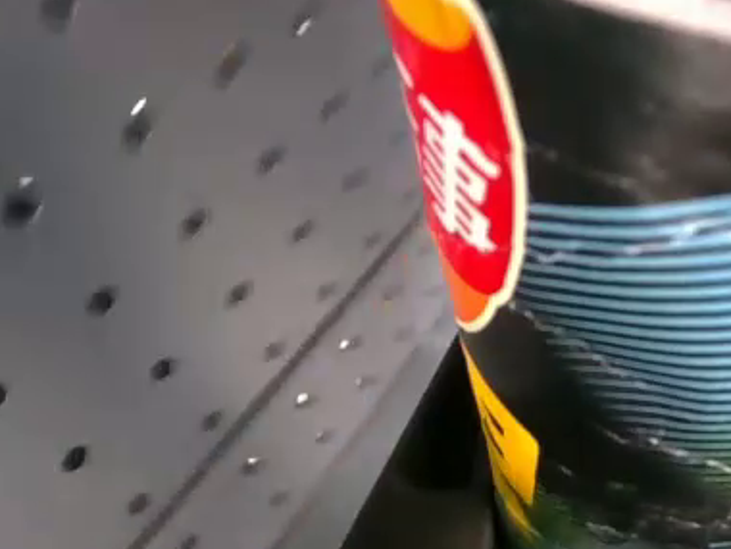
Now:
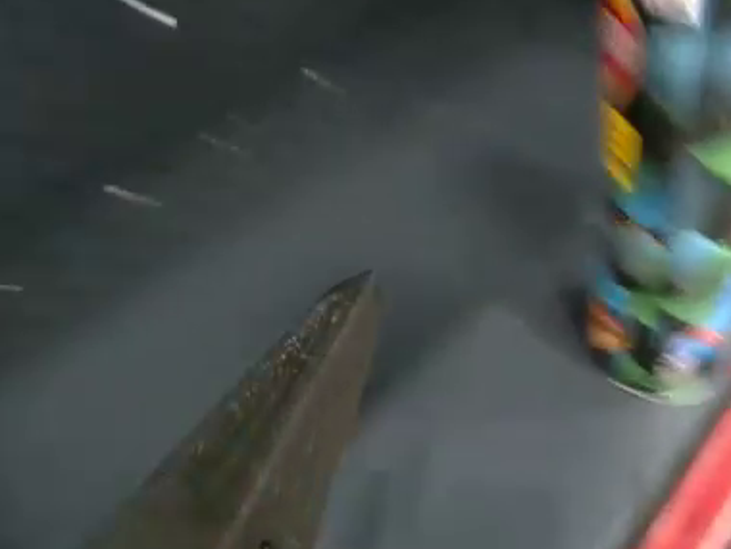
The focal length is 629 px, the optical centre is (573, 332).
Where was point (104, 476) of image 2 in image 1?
out of view
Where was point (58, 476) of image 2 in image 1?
out of view
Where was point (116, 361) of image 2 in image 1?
out of view
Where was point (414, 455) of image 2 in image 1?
out of view
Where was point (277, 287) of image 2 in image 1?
out of view
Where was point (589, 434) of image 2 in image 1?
out of view
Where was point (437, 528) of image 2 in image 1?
out of view
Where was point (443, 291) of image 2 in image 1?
out of view
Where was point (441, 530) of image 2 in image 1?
out of view
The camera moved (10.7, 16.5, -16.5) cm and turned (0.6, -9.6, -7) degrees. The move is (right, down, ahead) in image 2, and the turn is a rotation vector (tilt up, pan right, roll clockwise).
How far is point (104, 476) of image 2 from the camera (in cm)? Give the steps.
Same point in image 1: out of view, so can't triangulate
Estimated depth ≈ 22.9 cm
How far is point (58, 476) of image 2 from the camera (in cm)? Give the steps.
Same point in image 1: out of view, so can't triangulate
Estimated depth ≈ 22.8 cm
